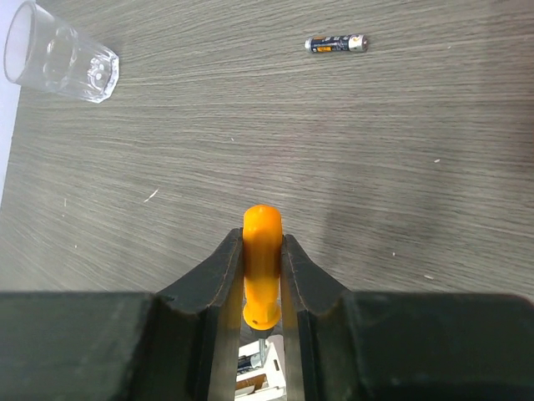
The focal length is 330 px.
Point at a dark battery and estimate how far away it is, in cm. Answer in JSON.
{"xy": [356, 43], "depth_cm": 20.5}
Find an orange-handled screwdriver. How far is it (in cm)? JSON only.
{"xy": [262, 220], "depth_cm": 12.4}
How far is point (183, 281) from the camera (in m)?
0.087
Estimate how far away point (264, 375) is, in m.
0.213
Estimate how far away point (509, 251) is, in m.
0.158
